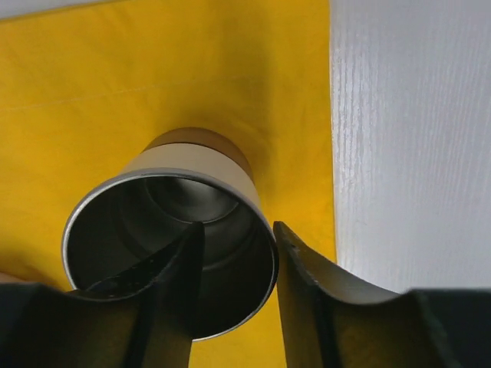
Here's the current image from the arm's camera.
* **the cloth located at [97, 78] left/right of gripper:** left
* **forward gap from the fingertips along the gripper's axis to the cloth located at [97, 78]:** 6.7 cm
